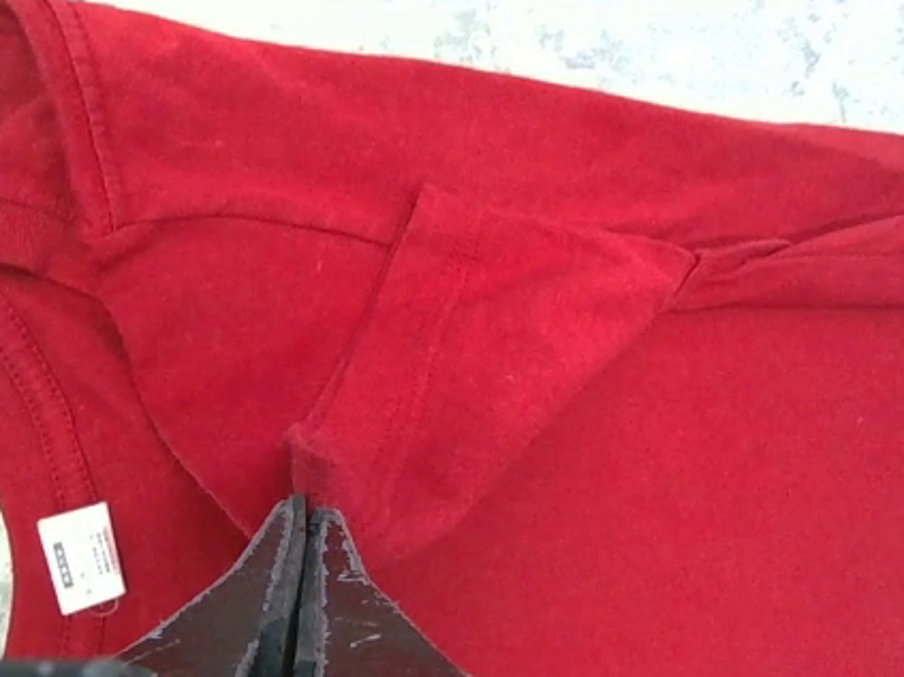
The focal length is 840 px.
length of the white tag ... 2.6 cm.
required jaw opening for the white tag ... 1.8 cm.
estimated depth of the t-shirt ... 30.9 cm.
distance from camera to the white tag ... 22.4 cm.
